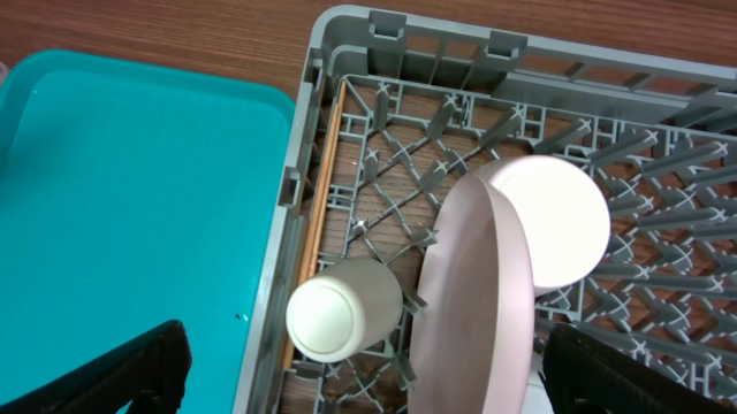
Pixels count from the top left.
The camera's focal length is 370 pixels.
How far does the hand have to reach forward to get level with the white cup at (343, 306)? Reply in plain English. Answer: 0.123 m along the approach axis.
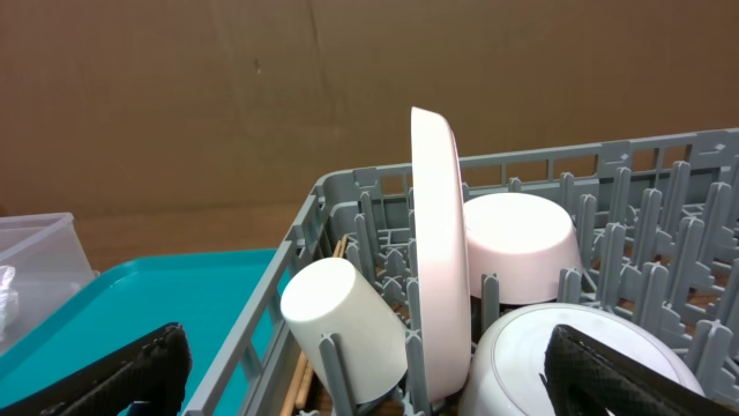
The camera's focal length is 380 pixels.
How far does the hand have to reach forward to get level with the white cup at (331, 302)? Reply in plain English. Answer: 0.117 m along the approach axis.
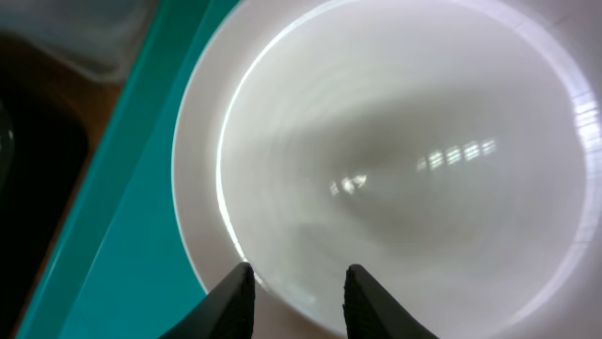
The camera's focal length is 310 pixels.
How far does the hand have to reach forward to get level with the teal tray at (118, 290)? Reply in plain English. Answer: 0.058 m along the approach axis.
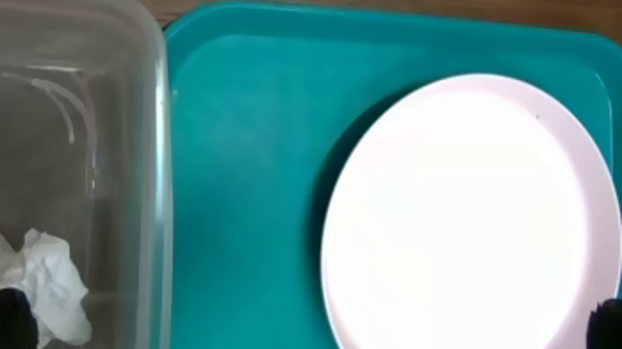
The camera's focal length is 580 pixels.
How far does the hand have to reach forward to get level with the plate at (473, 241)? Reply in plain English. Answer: 0.191 m along the approach axis.
